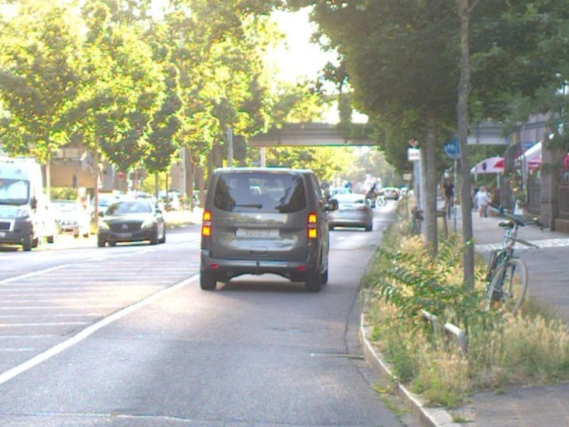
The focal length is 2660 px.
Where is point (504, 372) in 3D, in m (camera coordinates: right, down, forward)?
(1.67, 1.20, 20.31)

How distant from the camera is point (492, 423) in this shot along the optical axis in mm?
18406

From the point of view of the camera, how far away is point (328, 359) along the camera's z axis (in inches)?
1077

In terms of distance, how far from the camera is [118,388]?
2203 cm

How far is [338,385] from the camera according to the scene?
23444 millimetres

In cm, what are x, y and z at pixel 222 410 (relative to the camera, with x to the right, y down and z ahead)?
(-47, 148, 2012)

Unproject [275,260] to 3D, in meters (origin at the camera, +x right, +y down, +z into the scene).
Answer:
(-0.13, 0.71, 39.90)

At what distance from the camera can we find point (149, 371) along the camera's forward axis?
79.4ft

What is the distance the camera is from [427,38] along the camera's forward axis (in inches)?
1543

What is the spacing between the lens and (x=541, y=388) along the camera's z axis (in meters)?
20.1

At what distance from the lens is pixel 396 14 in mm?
38594

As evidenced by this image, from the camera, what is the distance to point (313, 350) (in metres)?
28.6
